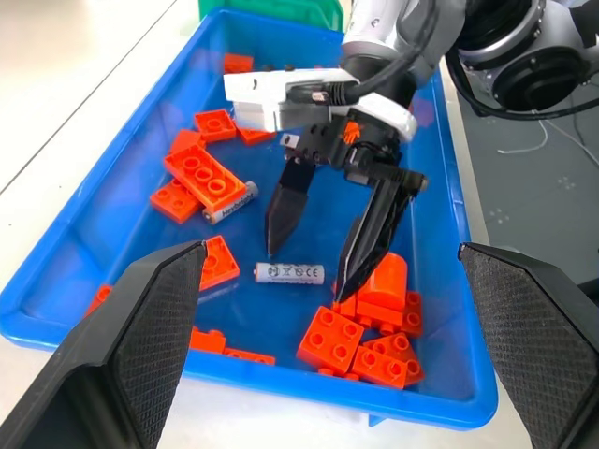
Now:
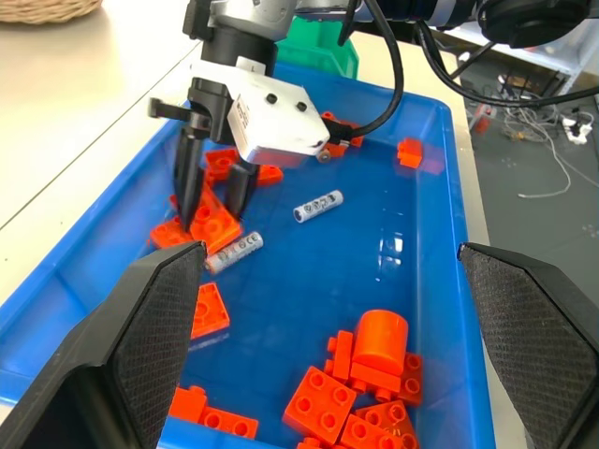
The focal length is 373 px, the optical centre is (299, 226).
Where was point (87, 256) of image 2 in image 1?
[98, 213]
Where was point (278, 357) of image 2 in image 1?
[287, 301]
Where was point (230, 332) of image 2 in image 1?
[240, 282]
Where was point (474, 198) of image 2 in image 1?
[462, 149]
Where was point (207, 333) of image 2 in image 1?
[218, 283]
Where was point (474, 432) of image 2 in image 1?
[473, 349]
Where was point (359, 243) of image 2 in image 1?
[356, 194]
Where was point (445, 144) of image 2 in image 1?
[436, 94]
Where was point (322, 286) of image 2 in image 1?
[323, 235]
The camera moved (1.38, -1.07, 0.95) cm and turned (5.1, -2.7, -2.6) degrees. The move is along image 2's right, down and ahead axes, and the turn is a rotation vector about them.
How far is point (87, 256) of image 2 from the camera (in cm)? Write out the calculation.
Same point in image 1: (98, 213)
Lens distortion: small
Corrected for the turn = (98, 213) rotated by (-5.1, 2.7, 2.6) degrees = (120, 238)
Shift in x = 120 - 87 = 33 px
Pixels from centre = 120 - 299 = -179 px
Depth = (focal length · move right - pixels from centre · move ahead) / shift = (373 · 1.38 - (-179) · 0.95) / 33 = (514.74 - (-170.05)) / 33 = 684.79 / 33 = 20.8 cm
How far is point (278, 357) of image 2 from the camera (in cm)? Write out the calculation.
Same point in image 1: (287, 301)
Lens distortion: small
Corrected for the turn = (287, 301) rotated by (-5.1, 2.7, 2.6) degrees = (300, 336)
Shift in x = 300 - 278 = 22 px
Pixels from centre = 300 - 299 = 1 px
Depth = (focal length · move right - pixels from centre · move ahead) / shift = (373 · 1.38 - 1 · 0.95) / 22 = (514.74 - 0.95) / 22 = 513.79 / 22 = 23.4 cm
